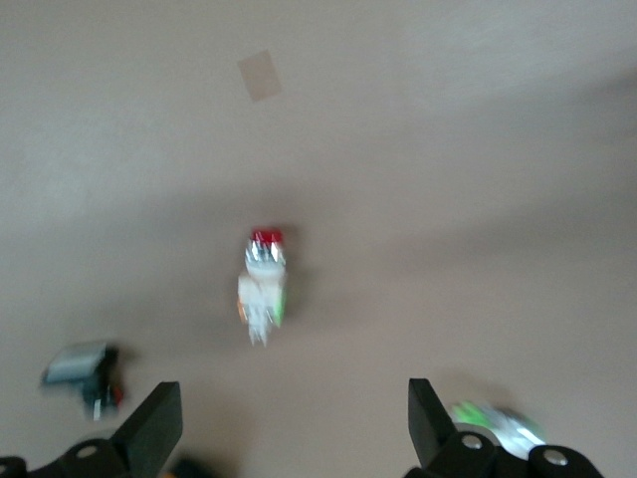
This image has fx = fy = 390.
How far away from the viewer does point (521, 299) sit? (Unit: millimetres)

317

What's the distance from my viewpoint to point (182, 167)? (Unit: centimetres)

29.4

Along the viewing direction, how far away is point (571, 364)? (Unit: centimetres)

33.3

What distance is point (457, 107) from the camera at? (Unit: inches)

10.8

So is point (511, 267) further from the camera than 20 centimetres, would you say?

yes

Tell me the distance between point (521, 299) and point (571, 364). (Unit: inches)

3.2

